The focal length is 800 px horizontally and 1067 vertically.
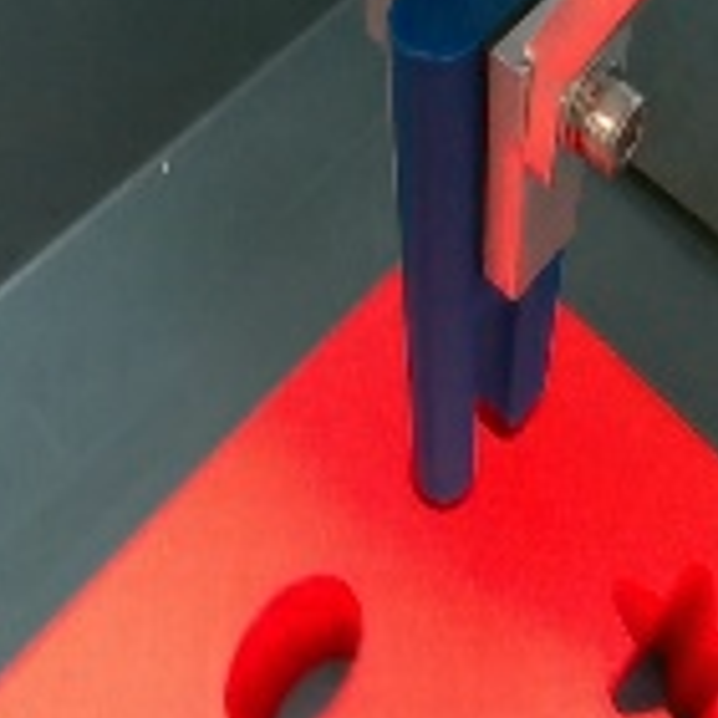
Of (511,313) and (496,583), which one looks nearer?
(511,313)

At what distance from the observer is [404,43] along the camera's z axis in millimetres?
116

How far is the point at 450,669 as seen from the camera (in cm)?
19.1

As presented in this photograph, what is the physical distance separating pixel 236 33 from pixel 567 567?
233 mm

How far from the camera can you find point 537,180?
12.3cm

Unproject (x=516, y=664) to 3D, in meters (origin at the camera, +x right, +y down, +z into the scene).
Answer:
(0.038, 0.056, 0.190)

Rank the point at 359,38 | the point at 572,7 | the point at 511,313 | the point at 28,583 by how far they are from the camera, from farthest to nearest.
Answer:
the point at 359,38, the point at 28,583, the point at 511,313, the point at 572,7

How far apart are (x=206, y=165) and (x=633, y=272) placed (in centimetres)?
17.7

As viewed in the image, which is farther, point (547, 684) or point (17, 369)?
point (17, 369)

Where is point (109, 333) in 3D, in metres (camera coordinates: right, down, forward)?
(-0.092, -0.007, 0.306)

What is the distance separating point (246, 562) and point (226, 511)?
0.013m

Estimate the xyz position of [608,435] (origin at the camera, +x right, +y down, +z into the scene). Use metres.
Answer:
(0.069, 0.016, 0.214)

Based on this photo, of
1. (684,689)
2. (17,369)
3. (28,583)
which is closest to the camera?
(684,689)

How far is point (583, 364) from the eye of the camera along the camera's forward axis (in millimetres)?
224

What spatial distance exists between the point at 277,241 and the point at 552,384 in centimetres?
13.5

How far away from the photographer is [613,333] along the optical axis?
0.286 metres

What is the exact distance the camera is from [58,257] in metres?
0.324

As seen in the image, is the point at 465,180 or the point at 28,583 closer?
the point at 465,180

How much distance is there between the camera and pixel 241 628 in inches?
7.89

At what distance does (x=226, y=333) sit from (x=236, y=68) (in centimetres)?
10.3

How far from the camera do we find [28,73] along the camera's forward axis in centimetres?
30.0

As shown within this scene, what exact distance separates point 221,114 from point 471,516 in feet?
0.662

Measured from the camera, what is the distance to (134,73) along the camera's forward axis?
1.065ft
